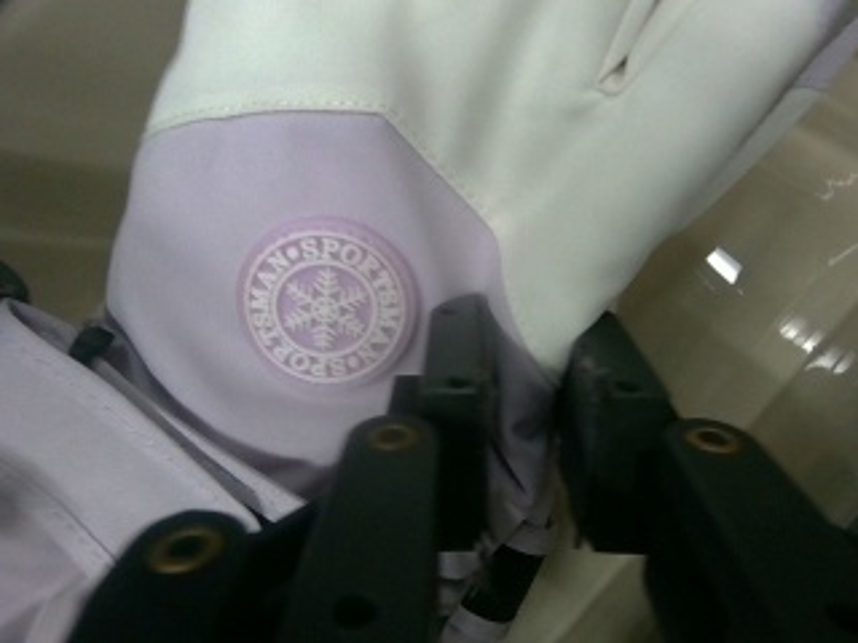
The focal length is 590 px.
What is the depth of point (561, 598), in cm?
14.3
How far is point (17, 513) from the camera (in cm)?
8.4
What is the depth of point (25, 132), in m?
0.15
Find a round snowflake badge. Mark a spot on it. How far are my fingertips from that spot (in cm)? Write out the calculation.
Where the fingertips would meet: at (506, 354), depth ≈ 11.2 cm
Round snowflake badge: at (325, 279), depth ≈ 8.1 cm
Ahead = object depth - fingertip depth = 8.1 - 11.2 = -3.1 cm
Right of the fingertips ≈ -2.7 cm
Down from the fingertips ≈ -1.2 cm
Total distance = √(ahead² + right² + down²) = √((-3.1)² + (-2.7)² + (-1.2)²) = 4.3 cm
